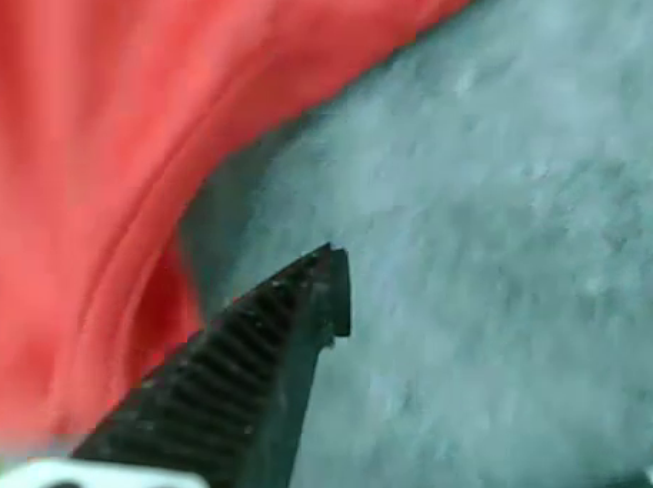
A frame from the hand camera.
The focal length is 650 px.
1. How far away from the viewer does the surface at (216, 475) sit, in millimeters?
Looks like 83mm.
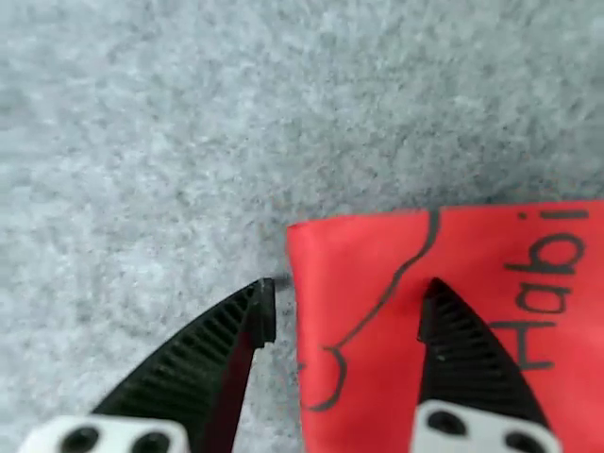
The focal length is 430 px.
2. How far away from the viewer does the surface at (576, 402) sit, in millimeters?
Looks like 128mm.
